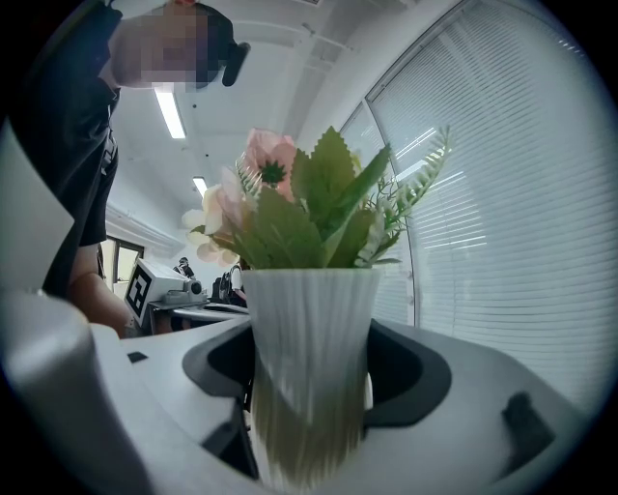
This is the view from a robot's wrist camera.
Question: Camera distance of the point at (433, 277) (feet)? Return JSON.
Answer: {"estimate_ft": 1.5}

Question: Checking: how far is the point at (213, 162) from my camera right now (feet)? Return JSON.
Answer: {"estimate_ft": 8.7}

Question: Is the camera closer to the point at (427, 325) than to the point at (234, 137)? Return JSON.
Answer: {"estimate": true}

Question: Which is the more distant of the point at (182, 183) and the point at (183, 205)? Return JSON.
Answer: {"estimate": "point at (183, 205)"}

